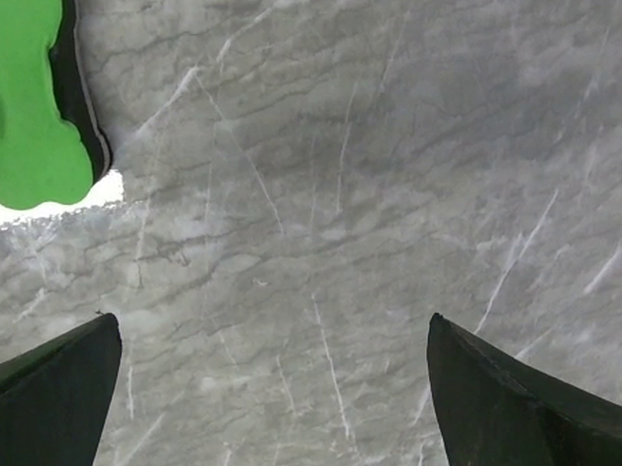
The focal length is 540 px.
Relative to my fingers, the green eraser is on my left.
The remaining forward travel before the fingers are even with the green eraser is 70 mm.
